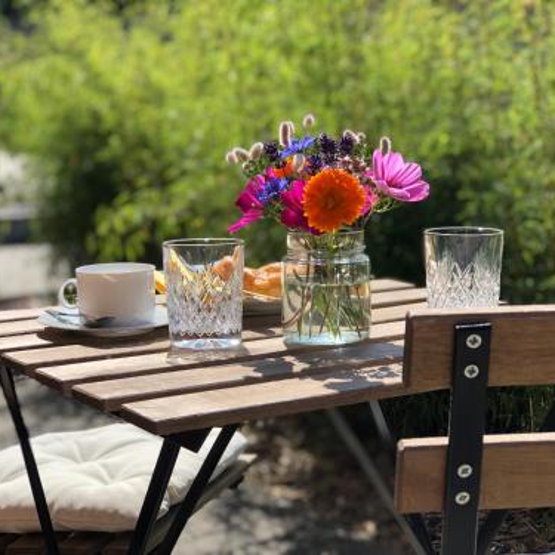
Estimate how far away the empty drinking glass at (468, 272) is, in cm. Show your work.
Endpoints: (463, 226), (463, 308)
Actual size ≈ 14.7 cm
Apparent size = 308 - 226 = 82 px
Focal length ≈ 1230 px
Distance = focal length * actual size / apparent size = 1230 * 14.7 / 82 = 220.5 cm
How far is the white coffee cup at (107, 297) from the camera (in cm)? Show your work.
Endpoints: (59, 293), (154, 293)
Actual size ≈ 16.9 cm
Apparent size = 154 - 59 = 95 px
Distance = focal length * actual size / apparent size = 1230 * 16.9 / 95 = 218.8 cm
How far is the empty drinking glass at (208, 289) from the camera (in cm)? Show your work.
Endpoints: (203, 238), (203, 353)
Actual size ≈ 19.2 cm
Apparent size = 353 - 238 = 115 px
Distance = focal length * actual size / apparent size = 1230 * 19.2 / 115 = 205.4 cm
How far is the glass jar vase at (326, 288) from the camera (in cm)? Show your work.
Endpoints: (327, 234), (327, 345)
Actual size ≈ 18.7 cm
Apparent size = 345 - 234 = 111 px
Distance = focal length * actual size / apparent size = 1230 * 18.7 / 111 = 207.2 cm
